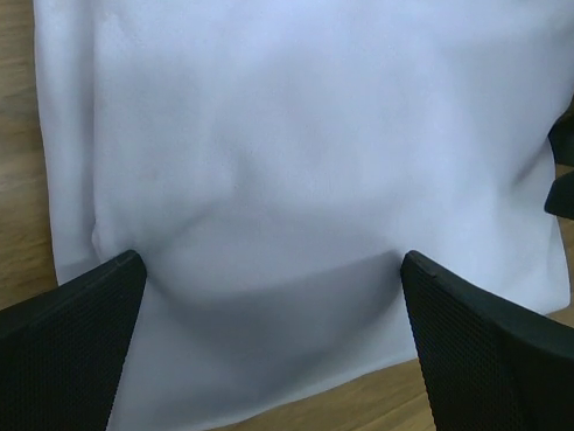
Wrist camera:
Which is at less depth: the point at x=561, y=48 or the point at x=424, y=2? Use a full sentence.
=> Checking the point at x=561, y=48 against the point at x=424, y=2, the one with less depth is the point at x=424, y=2.
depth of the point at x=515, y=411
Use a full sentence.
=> The camera depth at the point at x=515, y=411 is 7.6 centimetres.
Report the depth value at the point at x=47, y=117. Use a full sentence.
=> The point at x=47, y=117 has a depth from the camera of 13.2 centimetres.
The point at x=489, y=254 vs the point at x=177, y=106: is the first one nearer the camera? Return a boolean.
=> false
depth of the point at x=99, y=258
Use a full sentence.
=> The estimated depth of the point at x=99, y=258 from the camera is 14.1 centimetres.
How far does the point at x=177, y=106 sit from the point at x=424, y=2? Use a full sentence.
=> The direct distance between the point at x=424, y=2 and the point at x=177, y=106 works out to 10.0 centimetres.
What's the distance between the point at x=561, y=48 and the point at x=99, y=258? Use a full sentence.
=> distance from the point at x=561, y=48 to the point at x=99, y=258 is roughly 20.4 centimetres
